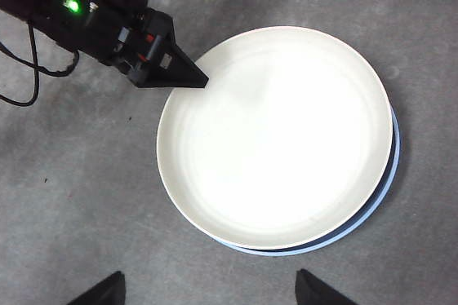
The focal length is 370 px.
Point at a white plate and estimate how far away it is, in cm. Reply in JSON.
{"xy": [273, 134], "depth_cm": 35.1}
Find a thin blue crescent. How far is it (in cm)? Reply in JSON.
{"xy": [384, 189], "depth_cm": 29.7}
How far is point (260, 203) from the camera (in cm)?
33.4
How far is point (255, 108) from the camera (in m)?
0.365
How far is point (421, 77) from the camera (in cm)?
34.1
